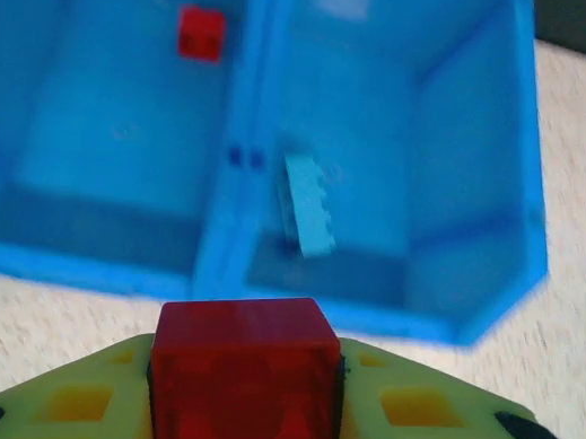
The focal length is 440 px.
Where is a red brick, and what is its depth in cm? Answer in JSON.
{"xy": [244, 366], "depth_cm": 6.9}
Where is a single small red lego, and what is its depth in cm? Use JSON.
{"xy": [201, 33], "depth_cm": 30.7}
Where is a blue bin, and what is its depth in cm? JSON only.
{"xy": [495, 112], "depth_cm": 25.4}
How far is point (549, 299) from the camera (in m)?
0.329
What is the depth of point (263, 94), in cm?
21.0
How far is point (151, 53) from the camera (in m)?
0.328
